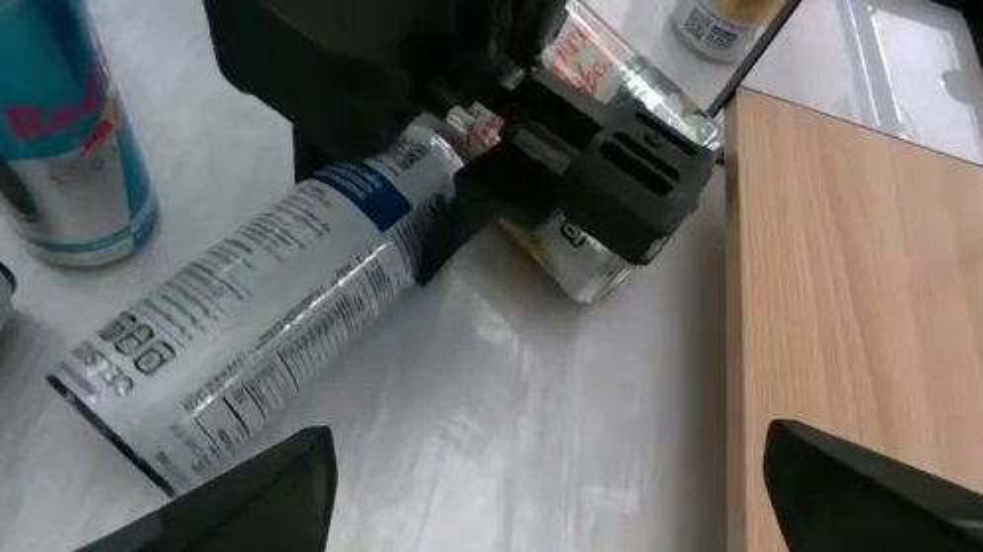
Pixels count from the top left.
1. How far ahead, along the approach direction, is the light wooden board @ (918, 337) from the gripper fingers? Reply in plain English.
About 16.8 centimeters.
2. For alignment with the canned beverage @ (180, 378), what lateral step should the arm take? Reply in plain English.
Should be 10.1 centimeters to the left.
3. Teleop check — nudging the hand 5 centimeters forward, would it still be short of the canned beverage @ (180, 378)? Yes or no?
yes
4. Looking at the gripper, is the light wooden board off to its left or its right? Reply in plain English.
Pretty sure it's right.
